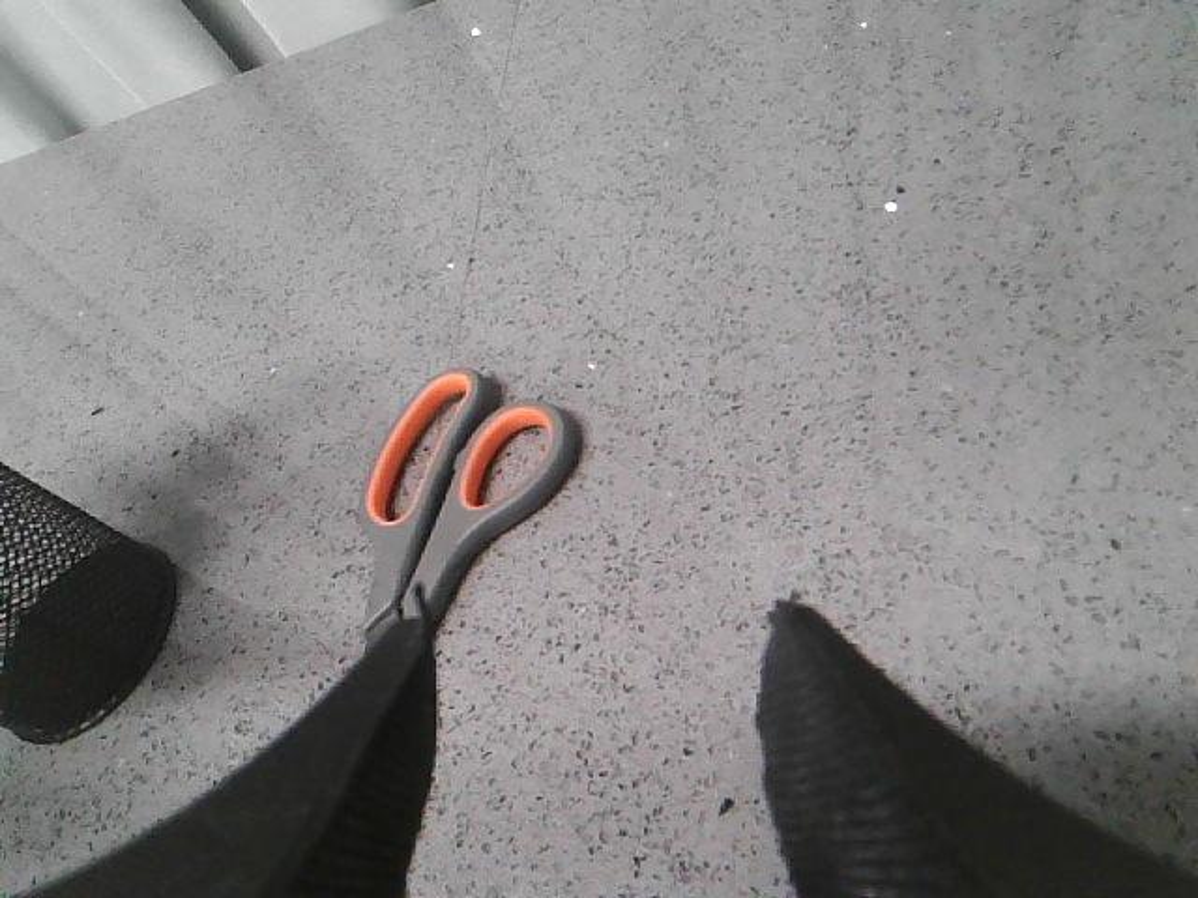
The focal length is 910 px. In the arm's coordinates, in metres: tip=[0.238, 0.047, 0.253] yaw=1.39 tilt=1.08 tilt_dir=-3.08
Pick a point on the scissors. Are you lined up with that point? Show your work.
Scissors: at (425, 547)
Where the gripper would land if lowered straight down: (859, 888)
Error right in the picture ~ -0.122 m
Error up in the picture ~ 0.117 m
Picture right, in the arm's axes = (cos(yaw), sin(yaw)) = (cos(1.39), sin(1.39)) = (0.180, 0.984)
Picture up, in the arm's axes = (-sin(yaw), cos(yaw)) = (-0.984, 0.180)
Move = error right * picture right + error up * picture up = -0.122 * (0.180, 0.984) + 0.117 * (-0.984, 0.180) = (-0.137, -0.099) m
Goal = tip + move = (0.238, 0.047) + (-0.137, -0.099) = (0.101, -0.052) m
Length of the move = sqrt((-0.137)**2 + (-0.099)**2) = 0.169 m
Lined up (within 0.02 m)? 0.169 >= 0.02, so no
